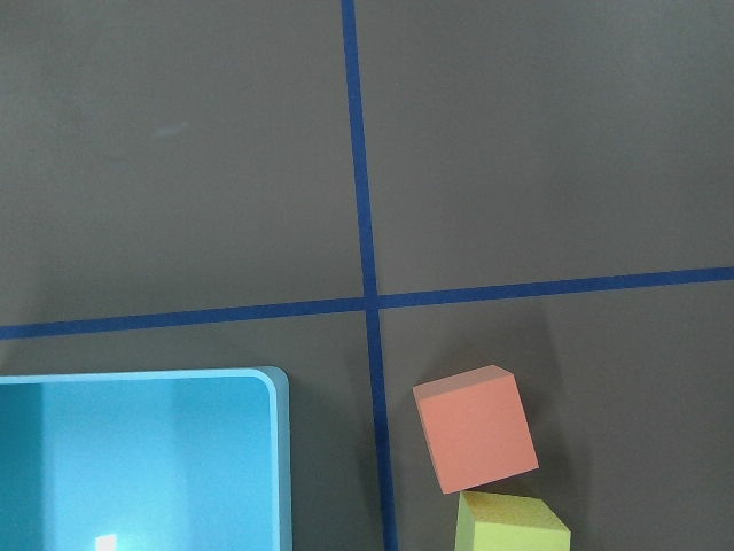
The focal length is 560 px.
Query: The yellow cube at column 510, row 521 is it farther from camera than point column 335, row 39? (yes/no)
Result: no
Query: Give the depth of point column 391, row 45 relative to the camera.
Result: 16.8 in or so.
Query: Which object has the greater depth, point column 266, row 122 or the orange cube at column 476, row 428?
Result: Point column 266, row 122 is further.
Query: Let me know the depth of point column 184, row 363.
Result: Looks like 16.0 in.
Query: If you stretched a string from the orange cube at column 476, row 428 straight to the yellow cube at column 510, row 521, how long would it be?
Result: I get 2.5 in.
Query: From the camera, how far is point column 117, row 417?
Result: Approximately 15.9 in.
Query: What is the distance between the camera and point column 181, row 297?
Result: Estimated at 16.2 in.
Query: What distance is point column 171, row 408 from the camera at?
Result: It's 15.9 in away.
